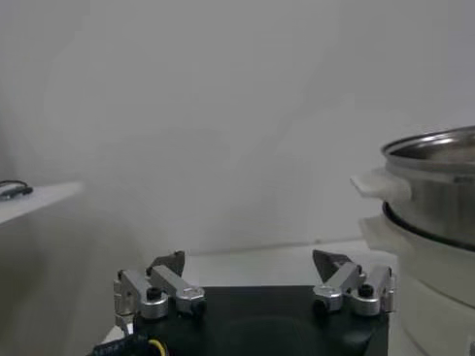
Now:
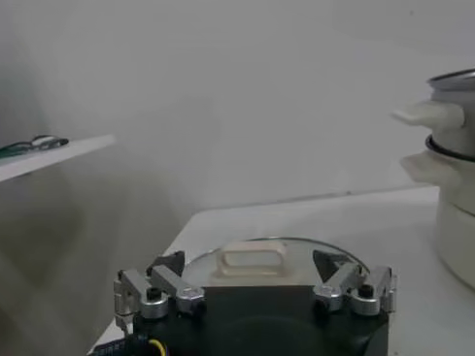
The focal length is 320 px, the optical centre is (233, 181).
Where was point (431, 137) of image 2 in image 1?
[387, 203]
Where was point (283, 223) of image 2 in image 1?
[251, 275]
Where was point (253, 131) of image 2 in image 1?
[223, 179]
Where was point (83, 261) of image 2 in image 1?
[45, 309]
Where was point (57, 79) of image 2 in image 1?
[27, 123]
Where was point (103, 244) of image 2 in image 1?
[68, 292]
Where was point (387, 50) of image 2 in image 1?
[350, 106]
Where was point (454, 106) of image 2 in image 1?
[403, 181]
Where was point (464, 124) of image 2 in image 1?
[412, 198]
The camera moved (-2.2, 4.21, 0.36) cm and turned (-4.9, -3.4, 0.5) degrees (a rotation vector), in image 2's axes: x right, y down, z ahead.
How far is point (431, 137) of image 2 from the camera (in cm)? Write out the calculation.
Match in image 1: (387, 203)
Lens distortion: small
Corrected for the turn = (387, 203) rotated by (4.9, 3.4, -0.5) degrees = (411, 174)
Shift in y = 174 - 137 = 37 px
Pixels from centre = 174 - 181 = -7 px
Depth = (focal length * move down - pixels from centre * move ahead) / shift = (320 * 4.21 - (-7) * 0.36) / 37 = (1347.2 - (-2.52)) / 37 = 1349.72 / 37 = 36.5 cm
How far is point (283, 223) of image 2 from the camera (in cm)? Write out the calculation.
Match in image 1: (251, 275)
Lens distortion: small
Corrected for the turn = (251, 275) rotated by (4.9, 3.4, -0.5) degrees = (270, 246)
Shift in y = 246 - 223 = 23 px
Pixels from centre = 246 - 181 = 65 px
Depth = (focal length * move down - pixels from centre * move ahead) / shift = (320 * 4.21 - 65 * 0.36) / 23 = (1347.2 - 23.4) / 23 = 1323.8 / 23 = 57.6 cm
